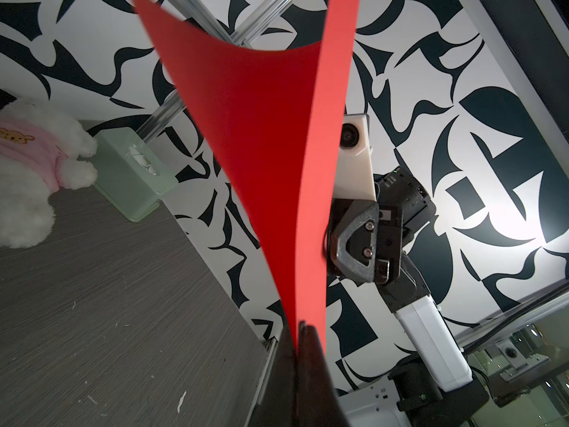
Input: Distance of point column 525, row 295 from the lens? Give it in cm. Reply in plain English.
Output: The range from the camera to point column 525, row 295 is 63.4 centimetres.
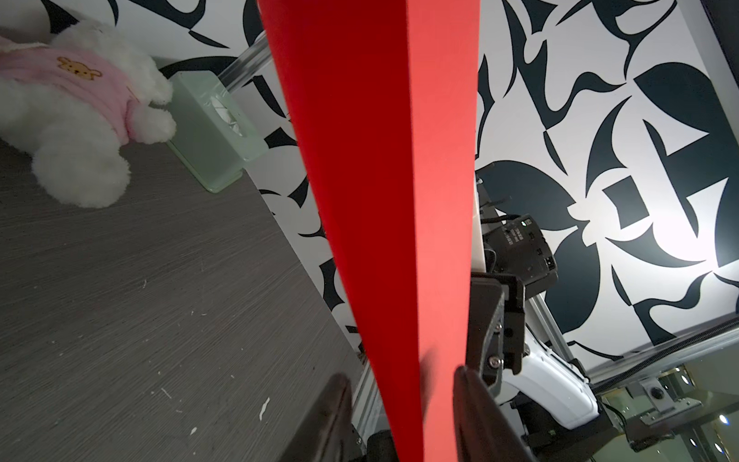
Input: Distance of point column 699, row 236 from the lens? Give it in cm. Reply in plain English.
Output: The range from the camera to point column 699, row 236 is 58.8 centimetres.
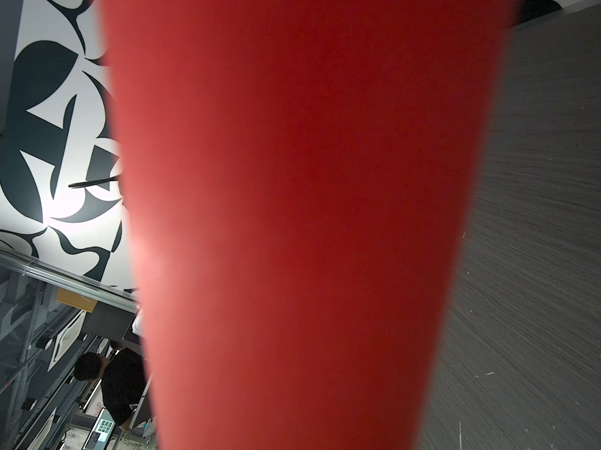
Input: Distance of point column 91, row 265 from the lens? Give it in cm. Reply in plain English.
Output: The range from the camera to point column 91, row 265 is 66.4 centimetres.
